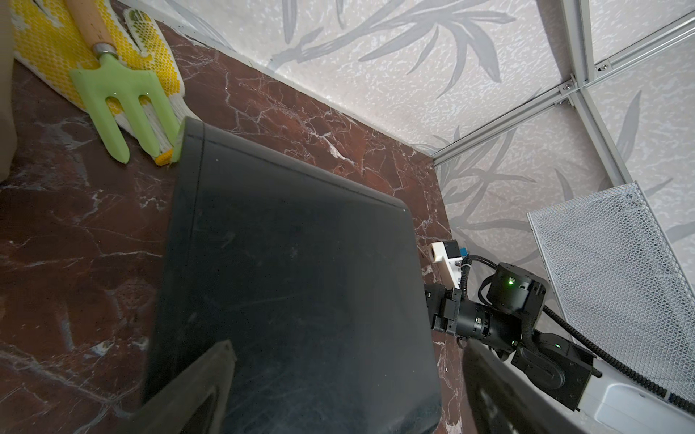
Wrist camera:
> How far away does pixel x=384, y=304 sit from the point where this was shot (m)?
0.185 metres
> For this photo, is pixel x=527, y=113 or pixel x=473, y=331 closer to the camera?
pixel x=473, y=331
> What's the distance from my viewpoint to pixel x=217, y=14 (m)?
0.354 metres
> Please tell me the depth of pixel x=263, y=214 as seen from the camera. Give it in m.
0.132 metres
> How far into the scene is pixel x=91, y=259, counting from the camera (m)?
0.213 metres
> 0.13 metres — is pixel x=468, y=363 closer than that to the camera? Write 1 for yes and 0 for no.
1
